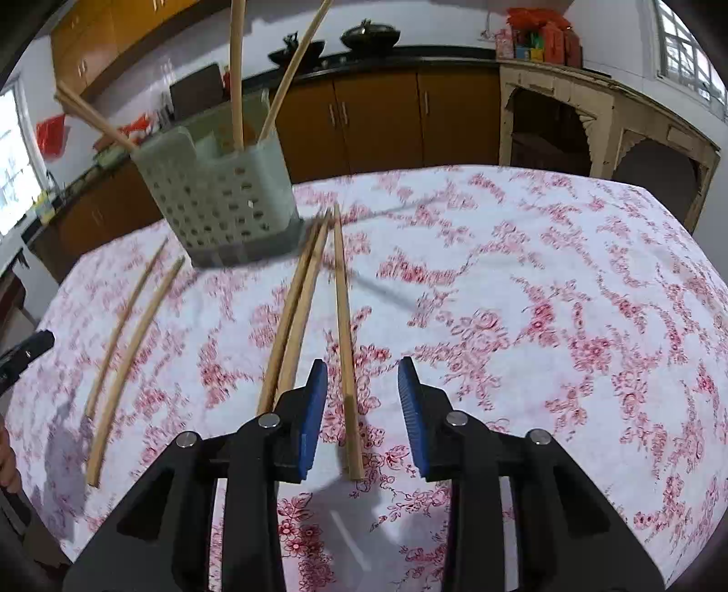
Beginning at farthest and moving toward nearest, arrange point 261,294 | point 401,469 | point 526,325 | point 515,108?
point 515,108, point 261,294, point 526,325, point 401,469

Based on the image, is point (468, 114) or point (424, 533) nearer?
point (424, 533)

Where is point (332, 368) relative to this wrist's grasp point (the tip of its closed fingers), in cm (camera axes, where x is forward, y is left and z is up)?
(3.8, 2.0, -0.8)

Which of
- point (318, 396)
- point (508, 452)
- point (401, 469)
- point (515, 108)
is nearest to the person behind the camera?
point (508, 452)

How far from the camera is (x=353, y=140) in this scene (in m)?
1.217

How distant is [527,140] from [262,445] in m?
1.299

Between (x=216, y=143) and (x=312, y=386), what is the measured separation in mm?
243

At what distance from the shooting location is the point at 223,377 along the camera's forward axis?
172 millimetres

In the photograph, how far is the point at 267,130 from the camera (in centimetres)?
19.0

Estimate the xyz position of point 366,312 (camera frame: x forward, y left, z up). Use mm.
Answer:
(194, -2, -11)

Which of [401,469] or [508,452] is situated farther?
[401,469]

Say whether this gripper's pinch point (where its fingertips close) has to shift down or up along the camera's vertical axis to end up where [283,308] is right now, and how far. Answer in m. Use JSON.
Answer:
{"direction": "up", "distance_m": 0.028}

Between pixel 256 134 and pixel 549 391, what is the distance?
11.69 inches

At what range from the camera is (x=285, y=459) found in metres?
0.063

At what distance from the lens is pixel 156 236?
349mm

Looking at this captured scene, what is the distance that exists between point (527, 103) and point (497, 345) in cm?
141.7

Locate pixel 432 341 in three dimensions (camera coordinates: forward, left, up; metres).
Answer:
(0.171, -0.043, -0.029)

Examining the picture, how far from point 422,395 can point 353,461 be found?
0.067 m

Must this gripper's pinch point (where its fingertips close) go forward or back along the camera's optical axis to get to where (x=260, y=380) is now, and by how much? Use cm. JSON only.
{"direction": "forward", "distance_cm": 3.9}

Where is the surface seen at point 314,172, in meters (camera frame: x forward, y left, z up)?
(1.341, 0.255, 0.639)

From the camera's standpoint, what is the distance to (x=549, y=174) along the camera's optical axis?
0.311m

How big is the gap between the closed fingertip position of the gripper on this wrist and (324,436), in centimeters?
4.8

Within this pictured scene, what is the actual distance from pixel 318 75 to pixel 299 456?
137.4cm

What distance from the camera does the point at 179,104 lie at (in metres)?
1.297

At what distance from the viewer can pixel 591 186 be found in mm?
290

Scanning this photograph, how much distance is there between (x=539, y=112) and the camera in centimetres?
97.3
